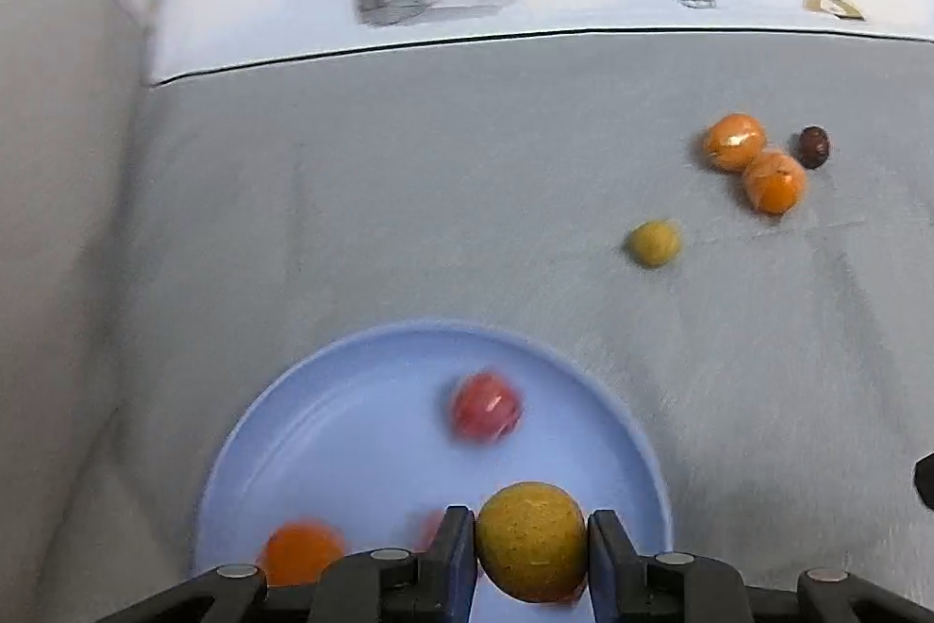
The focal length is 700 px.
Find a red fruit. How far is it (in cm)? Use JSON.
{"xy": [488, 406], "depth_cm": 30.4}
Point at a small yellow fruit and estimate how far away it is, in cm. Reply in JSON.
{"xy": [655, 244], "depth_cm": 37.4}
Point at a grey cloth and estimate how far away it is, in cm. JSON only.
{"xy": [887, 309], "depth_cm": 37.5}
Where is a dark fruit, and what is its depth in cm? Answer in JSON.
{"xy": [815, 146], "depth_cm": 42.3}
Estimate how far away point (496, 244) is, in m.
0.383
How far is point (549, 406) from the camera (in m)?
0.320
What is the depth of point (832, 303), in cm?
37.6
